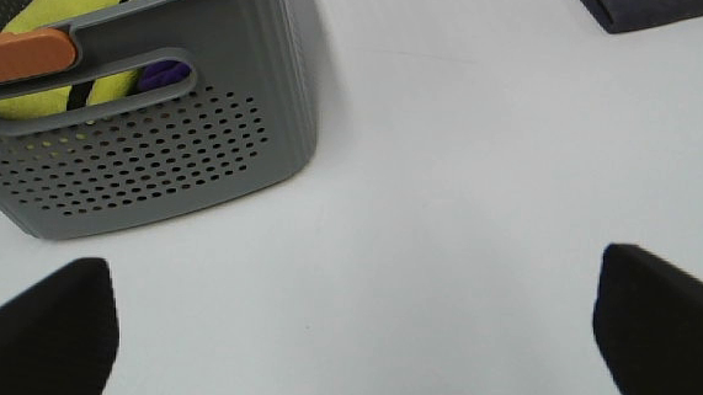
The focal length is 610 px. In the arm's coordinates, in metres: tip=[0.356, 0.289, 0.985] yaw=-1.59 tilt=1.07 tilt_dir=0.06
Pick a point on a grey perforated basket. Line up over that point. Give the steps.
Grey perforated basket: at (170, 148)
Spot straight below the gripper: below the image
Offset right in the image ≈ -0.131 m
Offset up in the image ≈ 0.182 m
Image right, in the arm's axes = (cos(yaw), sin(yaw)) = (cos(-1.59), sin(-1.59)) = (-0.019, -1.000)
Image up, in the arm's axes = (-sin(yaw), cos(yaw)) = (1.000, -0.019)
Move = offset right · image right + offset up · image up = -0.131 · (-0.019, -1.000) + 0.182 · (1.000, -0.019) = (0.184, 0.128) m
New position = tip + move = (0.356, 0.289) + (0.184, 0.128) = (0.540, 0.417) m
Length of the move = √(0.184² + 0.128²) = 0.224 m
Already lined up (within 0.02 m)? 0.224 ≥ 0.02, so no
